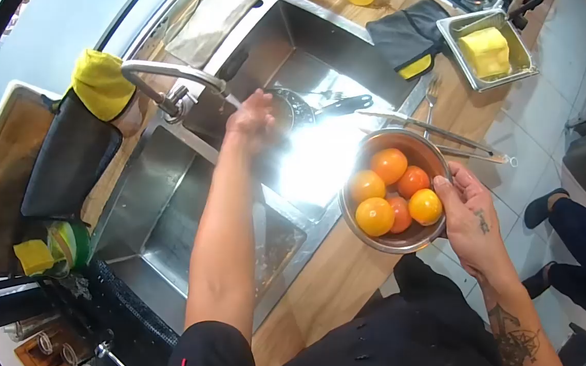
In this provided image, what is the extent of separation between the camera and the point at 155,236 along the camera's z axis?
0.842 metres

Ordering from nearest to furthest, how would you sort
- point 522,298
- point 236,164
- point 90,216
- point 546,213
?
1. point 522,298
2. point 236,164
3. point 90,216
4. point 546,213

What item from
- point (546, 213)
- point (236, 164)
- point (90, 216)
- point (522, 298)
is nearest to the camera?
point (522, 298)

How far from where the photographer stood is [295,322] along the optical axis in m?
0.557

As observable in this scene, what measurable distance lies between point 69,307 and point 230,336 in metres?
0.593

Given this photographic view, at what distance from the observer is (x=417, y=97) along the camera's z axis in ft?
1.819

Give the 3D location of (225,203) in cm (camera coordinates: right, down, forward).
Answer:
(-10.0, 2.9, 46.1)

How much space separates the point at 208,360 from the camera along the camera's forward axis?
0.880 feet

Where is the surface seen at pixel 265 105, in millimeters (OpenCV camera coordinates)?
(-54, -151, 604)

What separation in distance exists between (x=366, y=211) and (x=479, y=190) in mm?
146

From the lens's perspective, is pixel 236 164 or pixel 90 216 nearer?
pixel 236 164

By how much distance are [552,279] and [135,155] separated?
5.978ft

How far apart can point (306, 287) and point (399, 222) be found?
0.845ft

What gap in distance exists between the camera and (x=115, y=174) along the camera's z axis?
66.0 cm

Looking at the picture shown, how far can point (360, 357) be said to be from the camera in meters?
0.289

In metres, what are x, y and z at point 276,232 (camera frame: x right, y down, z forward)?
(-0.041, 0.122, 0.780)

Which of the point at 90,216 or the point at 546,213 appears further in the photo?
the point at 546,213

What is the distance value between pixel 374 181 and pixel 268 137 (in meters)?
0.417

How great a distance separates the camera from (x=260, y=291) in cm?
76.9

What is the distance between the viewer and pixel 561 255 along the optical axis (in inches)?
47.55

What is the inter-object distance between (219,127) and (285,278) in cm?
33.8

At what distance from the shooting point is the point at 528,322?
0.277m
